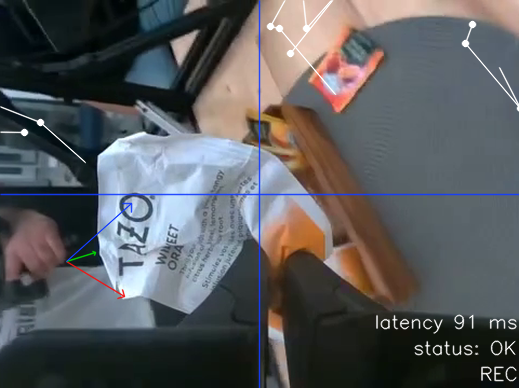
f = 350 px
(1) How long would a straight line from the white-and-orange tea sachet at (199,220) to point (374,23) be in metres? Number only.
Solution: 0.351
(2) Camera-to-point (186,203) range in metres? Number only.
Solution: 0.110
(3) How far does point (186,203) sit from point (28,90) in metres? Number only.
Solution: 0.529
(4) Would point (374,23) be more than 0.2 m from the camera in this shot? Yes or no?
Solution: Yes
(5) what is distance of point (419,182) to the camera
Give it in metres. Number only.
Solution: 0.340
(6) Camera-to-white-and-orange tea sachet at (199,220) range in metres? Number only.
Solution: 0.111
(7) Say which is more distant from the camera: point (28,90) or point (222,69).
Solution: point (222,69)
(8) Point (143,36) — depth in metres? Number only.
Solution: 0.505
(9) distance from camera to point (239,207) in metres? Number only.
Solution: 0.109
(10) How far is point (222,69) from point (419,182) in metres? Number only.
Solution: 0.384
